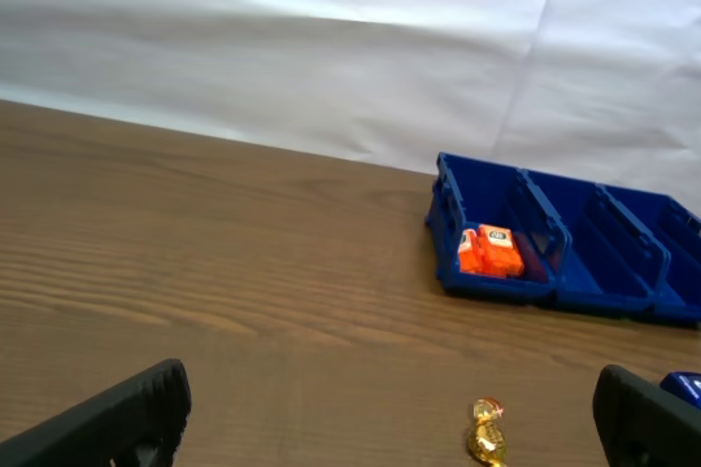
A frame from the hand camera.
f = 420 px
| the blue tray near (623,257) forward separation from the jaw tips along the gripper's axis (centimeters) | 31.8 |
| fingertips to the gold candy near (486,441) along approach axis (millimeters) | 112 |
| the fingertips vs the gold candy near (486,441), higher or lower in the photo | higher |
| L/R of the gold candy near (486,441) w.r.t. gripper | right |
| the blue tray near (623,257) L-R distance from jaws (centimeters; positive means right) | 22.7 |
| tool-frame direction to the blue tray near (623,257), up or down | down |
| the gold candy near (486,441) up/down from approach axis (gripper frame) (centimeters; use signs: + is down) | 16.1 |
